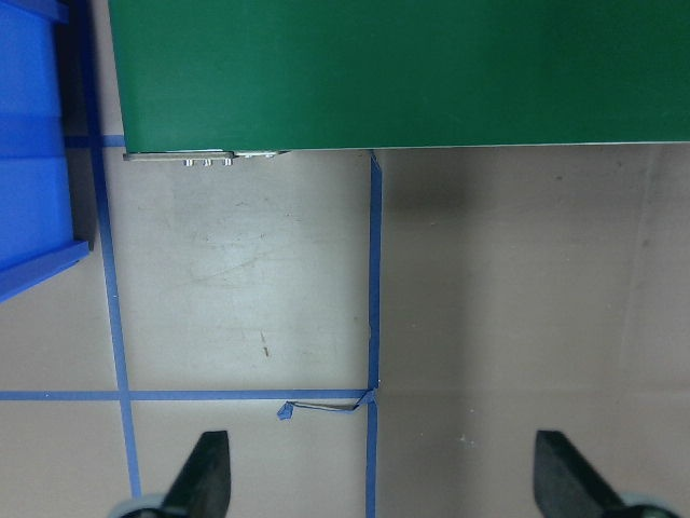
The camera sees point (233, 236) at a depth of 44.7 cm.
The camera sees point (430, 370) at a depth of 47.9 cm.
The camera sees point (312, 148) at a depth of 35.7 cm.
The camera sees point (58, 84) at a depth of 40.3 cm.
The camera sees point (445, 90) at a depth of 34.9 cm.
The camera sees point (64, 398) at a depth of 48.1 cm.
